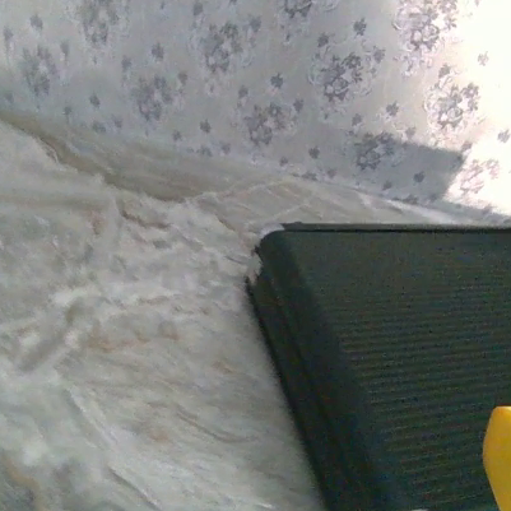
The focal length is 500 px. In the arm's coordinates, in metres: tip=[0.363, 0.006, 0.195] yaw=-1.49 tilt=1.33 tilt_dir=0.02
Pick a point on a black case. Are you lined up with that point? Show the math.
Black case: pixel (403, 331)
Going straight down, the gripper lands: below the image
Gap right in the image ≈ 0.124 m
Gap up in the image ≈ 0.139 m
Image right, in the arm's axes = (cos(yaw), sin(yaw)) = (cos(-1.49), sin(-1.49)) = (0.081, -0.997)
Image up, in the arm's axes = (-sin(yaw), cos(yaw)) = (0.997, 0.081)
Move = gap right × image right + gap up × image up = 0.124 × (0.081, -0.997) + 0.139 × (0.997, 0.081) = (0.149, -0.112) m
Target = tip + move = (0.363, 0.006) + (0.149, -0.112) = (0.512, -0.106) m
Length of the move = √(0.149² + (-0.112)²) = 0.186 m
Lined up (within 0.02 m)? 0.186 ≥ 0.02, so no
